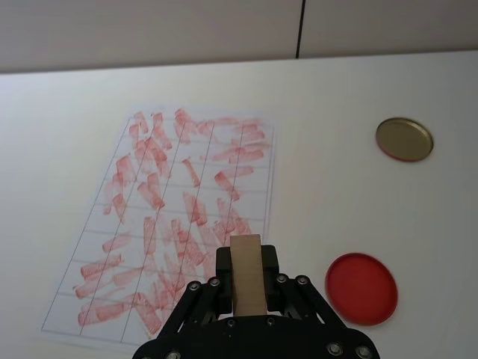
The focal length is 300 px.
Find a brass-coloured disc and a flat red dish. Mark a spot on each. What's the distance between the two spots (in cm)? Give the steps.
Brass-coloured disc: pixel (403, 138), depth ~ 35.9 cm
Flat red dish: pixel (362, 287), depth ~ 27.5 cm
Gap across the image ~ 17.4 cm
Depth gap = 35.9 - 27.5 = 8.4 cm
Straight-line distance = sqrt(gap across the image**2 + depth gap**2) = sqrt(17.4**2 + 8.4**2) = 19.3 cm
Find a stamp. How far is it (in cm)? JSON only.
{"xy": [246, 275], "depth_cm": 15.4}
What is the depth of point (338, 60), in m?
0.440
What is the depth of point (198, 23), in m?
0.400
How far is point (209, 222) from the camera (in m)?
0.320
